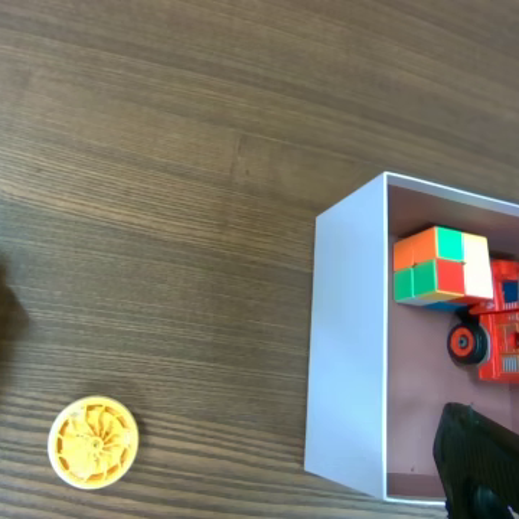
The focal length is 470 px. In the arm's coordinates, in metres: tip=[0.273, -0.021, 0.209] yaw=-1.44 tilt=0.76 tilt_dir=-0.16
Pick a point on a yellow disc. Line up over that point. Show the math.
Yellow disc: at (92, 440)
Going straight down, the gripper lands at: (120, 399)
Error right in the image: about -0.017 m
Error up in the image: about -0.022 m
Image right, in the arm's axes = (cos(yaw), sin(yaw)) = (cos(-1.44), sin(-1.44)) = (0.130, -0.991)
Image up, in the arm's axes = (-sin(yaw), cos(yaw)) = (0.991, 0.130)
Move = error right * image right + error up * image up = -0.017 * (0.130, -0.991) + (-0.022) * (0.991, 0.130) = (-0.024, 0.014) m
Target = tip + move = (0.273, -0.021) + (-0.024, 0.014) = (0.249, -0.007) m
Length of the move = sqrt((-0.024)^2 + 0.014^2) = 0.028 m
Lined up before moving (within 0.02 m)? 0.028 >= 0.02, so no
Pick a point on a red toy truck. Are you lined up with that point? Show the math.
Red toy truck: at (512, 338)
Going straight down, the gripper lands at: (120, 399)
Error right in the image: about 0.271 m
Error up in the image: about 0.045 m
Image right, in the arm's axes = (cos(yaw), sin(yaw)) = (cos(-1.44), sin(-1.44)) = (0.130, -0.991)
Image up, in the arm's axes = (-sin(yaw), cos(yaw)) = (0.991, 0.130)
Move = error right * image right + error up * image up = 0.271 * (0.130, -0.991) + 0.045 * (0.991, 0.130) = (0.080, -0.263) m
Target = tip + move = (0.273, -0.021) + (0.080, -0.263) = (0.353, -0.284) m
Length of the move = sqrt(0.080^2 + (-0.263)^2) = 0.275 m
Lined up (within 0.02 m)? 0.275 >= 0.02, so no
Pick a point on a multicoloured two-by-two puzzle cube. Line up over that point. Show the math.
Multicoloured two-by-two puzzle cube: at (441, 268)
Going straight down, the gripper lands at: (120, 399)
Error right in the image: about 0.217 m
Error up in the image: about 0.092 m
Image right, in the arm's axes = (cos(yaw), sin(yaw)) = (cos(-1.44), sin(-1.44)) = (0.130, -0.991)
Image up, in the arm's axes = (-sin(yaw), cos(yaw)) = (0.991, 0.130)
Move = error right * image right + error up * image up = 0.217 * (0.130, -0.991) + 0.092 * (0.991, 0.130) = (0.119, -0.203) m
Target = tip + move = (0.273, -0.021) + (0.119, -0.203) = (0.392, -0.224) m
Length of the move = sqrt(0.119^2 + (-0.203)^2) = 0.235 m
Lined up before moving (within 0.02 m)? 0.235 >= 0.02, so no
